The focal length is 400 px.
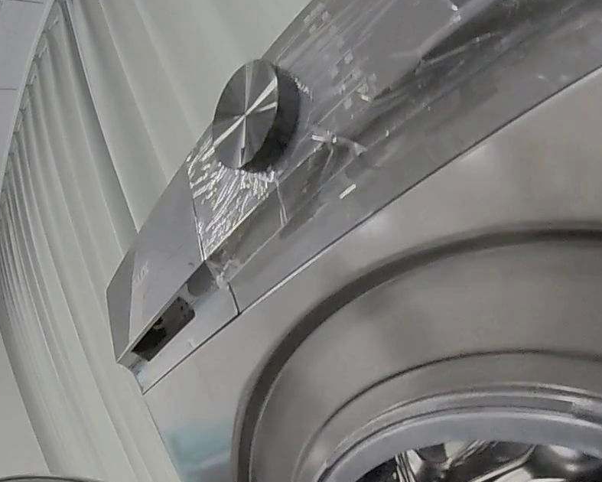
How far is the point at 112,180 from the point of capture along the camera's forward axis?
1434 mm

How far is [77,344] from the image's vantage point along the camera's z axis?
6.044 ft

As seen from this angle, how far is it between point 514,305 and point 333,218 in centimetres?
9.1

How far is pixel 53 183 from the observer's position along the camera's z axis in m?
1.905

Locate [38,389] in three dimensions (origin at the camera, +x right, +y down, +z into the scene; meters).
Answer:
(-2.056, 1.010, 2.590)

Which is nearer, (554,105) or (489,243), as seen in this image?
(554,105)

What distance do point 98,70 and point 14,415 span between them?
3.067 m

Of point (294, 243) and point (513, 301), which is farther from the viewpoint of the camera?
point (294, 243)

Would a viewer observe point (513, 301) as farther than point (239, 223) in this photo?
No

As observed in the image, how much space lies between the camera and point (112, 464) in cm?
177.5

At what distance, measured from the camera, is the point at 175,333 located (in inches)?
12.04

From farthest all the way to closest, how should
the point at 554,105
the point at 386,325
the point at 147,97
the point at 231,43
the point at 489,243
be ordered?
the point at 147,97
the point at 231,43
the point at 386,325
the point at 489,243
the point at 554,105

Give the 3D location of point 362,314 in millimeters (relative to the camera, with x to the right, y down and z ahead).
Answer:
(31, 36, 197)

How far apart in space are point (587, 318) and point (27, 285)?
3042mm

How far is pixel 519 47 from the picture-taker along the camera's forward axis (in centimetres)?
13.6

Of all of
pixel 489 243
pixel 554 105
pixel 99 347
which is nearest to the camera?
pixel 554 105

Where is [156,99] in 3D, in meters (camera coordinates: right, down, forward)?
(-0.429, -0.441, 1.192)

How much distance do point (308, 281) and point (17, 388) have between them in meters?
4.023

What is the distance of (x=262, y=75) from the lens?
0.204 m

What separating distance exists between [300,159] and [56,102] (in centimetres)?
213.5

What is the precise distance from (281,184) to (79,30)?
196.3 centimetres

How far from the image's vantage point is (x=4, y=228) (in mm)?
2839

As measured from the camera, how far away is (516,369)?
0.148m
